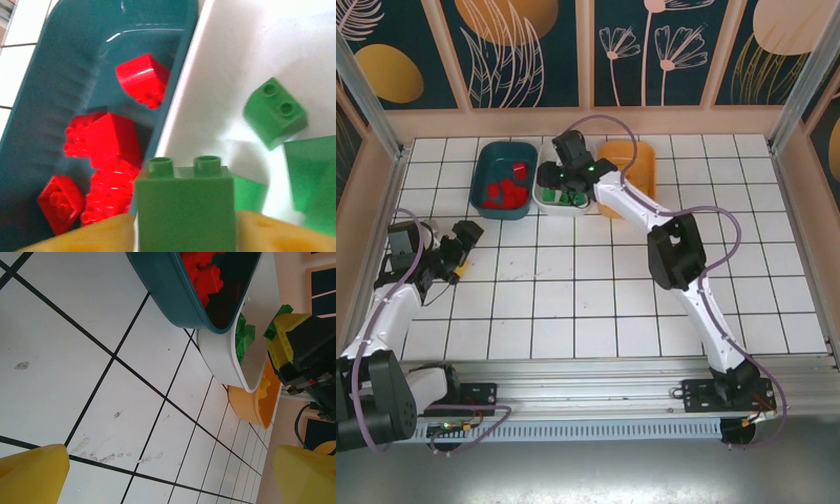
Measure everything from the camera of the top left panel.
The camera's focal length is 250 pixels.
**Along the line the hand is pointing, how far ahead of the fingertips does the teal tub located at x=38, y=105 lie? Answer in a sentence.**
The approach depth from the fingertips to the teal tub located at x=38, y=105 is about 6.2 inches.

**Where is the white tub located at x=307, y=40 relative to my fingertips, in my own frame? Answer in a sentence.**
The TCP reaches the white tub located at x=307, y=40 after a tool-frame translation of 3.5 inches right, 2.0 inches up and 4.8 inches forward.

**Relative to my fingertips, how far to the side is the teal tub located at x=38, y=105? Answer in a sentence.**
To line the gripper up with the teal tub located at x=38, y=105, it needs to move 5.4 inches left.

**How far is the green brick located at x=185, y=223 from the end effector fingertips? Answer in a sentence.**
Measured from the fingertips, the green brick located at x=185, y=223 is 0.7 inches away.

